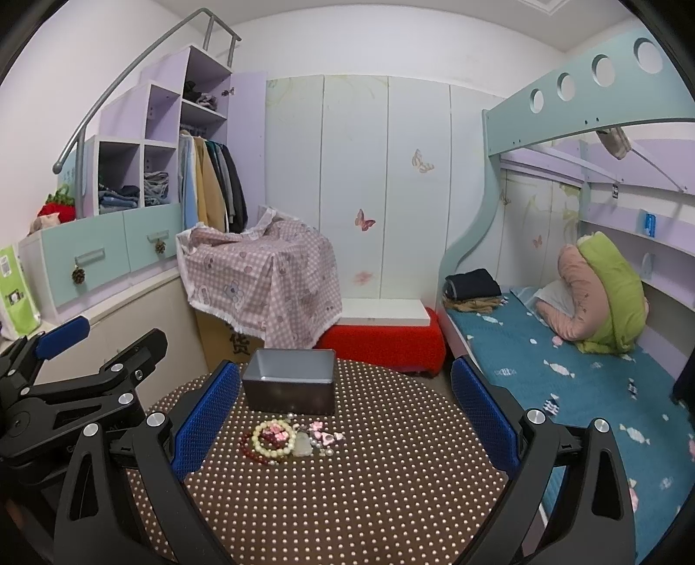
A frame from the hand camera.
Which is closer to the camera if you compare the surface at (x=248, y=66) and the surface at (x=407, y=433)?
1: the surface at (x=248, y=66)
2: the surface at (x=407, y=433)
-> 2
depth from camera for the surface at (x=291, y=100)
1: 54.7 inches
2: 33.1 inches
-> 1
Camera distance of the surface at (x=406, y=106)?
1: 108.3 inches
2: 53.2 inches
-> 2
